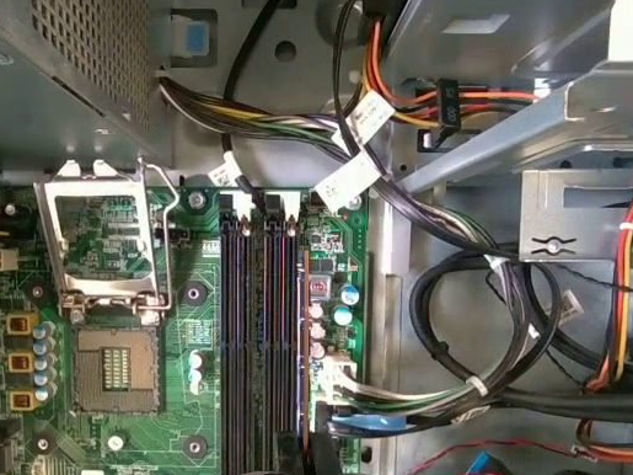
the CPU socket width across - 0.039 metres
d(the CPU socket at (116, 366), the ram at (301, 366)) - 0.088 metres
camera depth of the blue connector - 0.215 metres
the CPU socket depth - 0.231 metres
